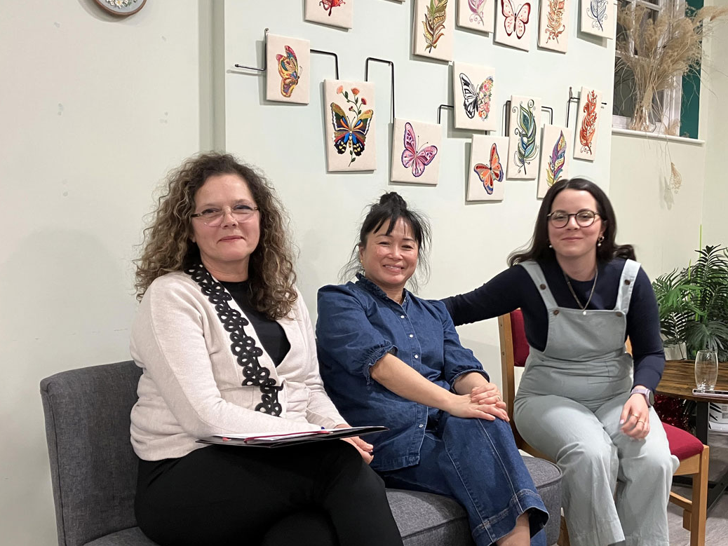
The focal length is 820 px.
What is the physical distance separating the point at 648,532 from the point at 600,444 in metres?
0.28

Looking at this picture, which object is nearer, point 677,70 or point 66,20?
point 66,20

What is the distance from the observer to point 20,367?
204 centimetres

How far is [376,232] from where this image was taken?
2.17m

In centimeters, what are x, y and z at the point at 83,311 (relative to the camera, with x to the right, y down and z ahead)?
(-72, 10, 213)

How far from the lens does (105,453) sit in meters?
1.80

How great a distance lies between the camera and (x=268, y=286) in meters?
1.95

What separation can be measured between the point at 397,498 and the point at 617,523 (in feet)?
2.10

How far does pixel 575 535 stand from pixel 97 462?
4.03 ft

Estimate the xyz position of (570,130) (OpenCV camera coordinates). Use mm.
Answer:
(854, -591, 3347)

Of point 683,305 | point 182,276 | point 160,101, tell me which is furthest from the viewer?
point 683,305

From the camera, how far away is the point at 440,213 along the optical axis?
2882 millimetres

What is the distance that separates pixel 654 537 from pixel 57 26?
203 centimetres

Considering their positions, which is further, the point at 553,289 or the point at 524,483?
the point at 553,289

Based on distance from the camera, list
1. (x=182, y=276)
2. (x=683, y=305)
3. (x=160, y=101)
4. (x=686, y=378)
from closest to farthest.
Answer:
(x=182, y=276) → (x=160, y=101) → (x=686, y=378) → (x=683, y=305)

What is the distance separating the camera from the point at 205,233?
1.88 metres

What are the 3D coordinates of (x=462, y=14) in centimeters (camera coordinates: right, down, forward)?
(35, -90, 286)

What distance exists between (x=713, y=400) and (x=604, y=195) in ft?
3.08

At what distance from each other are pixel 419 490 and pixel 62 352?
96 centimetres

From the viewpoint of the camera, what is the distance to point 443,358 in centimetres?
227

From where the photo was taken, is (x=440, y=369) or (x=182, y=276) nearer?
(x=182, y=276)

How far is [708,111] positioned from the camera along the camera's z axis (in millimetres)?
4670

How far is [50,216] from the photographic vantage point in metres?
2.05
